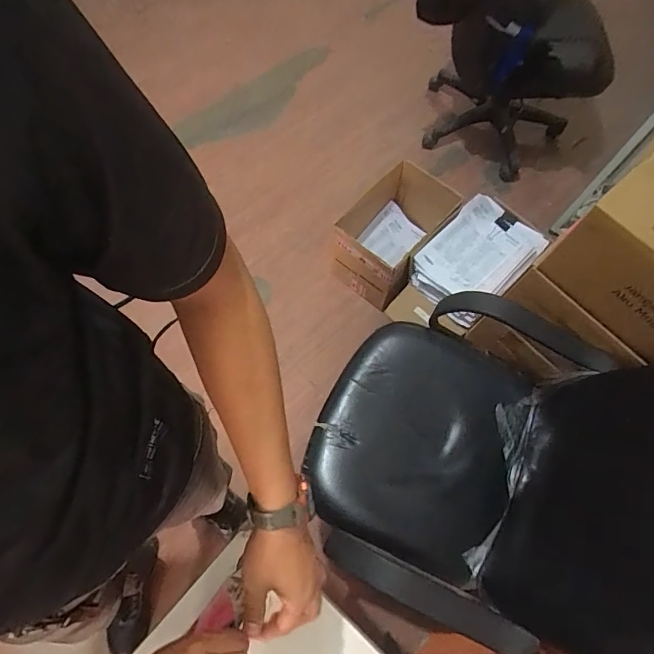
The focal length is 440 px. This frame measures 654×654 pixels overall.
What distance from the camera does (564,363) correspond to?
3.119 feet

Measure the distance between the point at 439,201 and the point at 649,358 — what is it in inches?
32.34

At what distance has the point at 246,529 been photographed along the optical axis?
69.3 cm

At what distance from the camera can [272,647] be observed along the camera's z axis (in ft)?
2.198

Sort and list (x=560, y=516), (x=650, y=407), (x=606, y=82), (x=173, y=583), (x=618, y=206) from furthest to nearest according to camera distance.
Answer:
(x=606, y=82) > (x=173, y=583) > (x=560, y=516) > (x=650, y=407) > (x=618, y=206)

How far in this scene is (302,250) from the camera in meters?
1.651

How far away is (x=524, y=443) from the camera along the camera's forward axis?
1.057m

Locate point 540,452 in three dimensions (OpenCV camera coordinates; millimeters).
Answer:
(459, 271, 956)

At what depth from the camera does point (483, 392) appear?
1059 mm

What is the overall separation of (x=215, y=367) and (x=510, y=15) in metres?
1.318

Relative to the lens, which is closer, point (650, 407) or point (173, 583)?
point (650, 407)

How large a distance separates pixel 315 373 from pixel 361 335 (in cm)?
20.2

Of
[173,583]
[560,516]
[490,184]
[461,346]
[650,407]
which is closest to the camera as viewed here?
[650,407]

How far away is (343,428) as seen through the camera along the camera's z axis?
1024 millimetres

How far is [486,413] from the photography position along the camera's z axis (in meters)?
1.047

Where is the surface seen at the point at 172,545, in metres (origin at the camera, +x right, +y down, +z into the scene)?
(-0.452, 0.642, 1.305)

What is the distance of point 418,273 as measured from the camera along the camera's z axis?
1.402 metres

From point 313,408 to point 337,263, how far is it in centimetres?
50.5

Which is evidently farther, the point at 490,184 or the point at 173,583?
the point at 490,184

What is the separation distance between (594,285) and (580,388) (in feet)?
0.742

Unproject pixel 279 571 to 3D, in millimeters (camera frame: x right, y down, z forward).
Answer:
(-50, 255, 464)

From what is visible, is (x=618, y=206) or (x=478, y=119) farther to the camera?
(x=478, y=119)

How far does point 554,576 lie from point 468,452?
279mm
